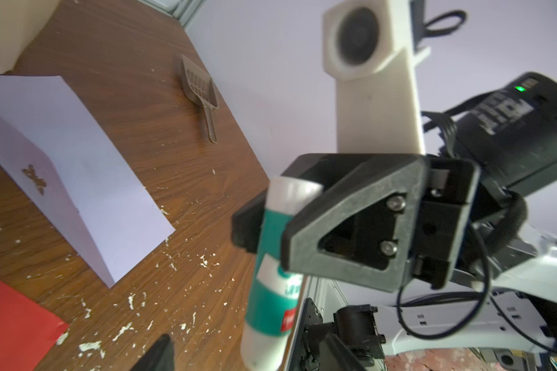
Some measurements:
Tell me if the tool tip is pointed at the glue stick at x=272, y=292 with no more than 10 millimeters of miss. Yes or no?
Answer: No.
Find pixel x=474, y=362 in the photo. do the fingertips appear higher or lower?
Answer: Higher.
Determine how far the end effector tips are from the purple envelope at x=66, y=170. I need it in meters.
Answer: Roughly 0.255 meters.
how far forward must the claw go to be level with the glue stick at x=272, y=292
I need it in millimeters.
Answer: Roughly 8 millimeters.
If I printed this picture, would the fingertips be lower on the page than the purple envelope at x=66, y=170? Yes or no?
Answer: Yes.
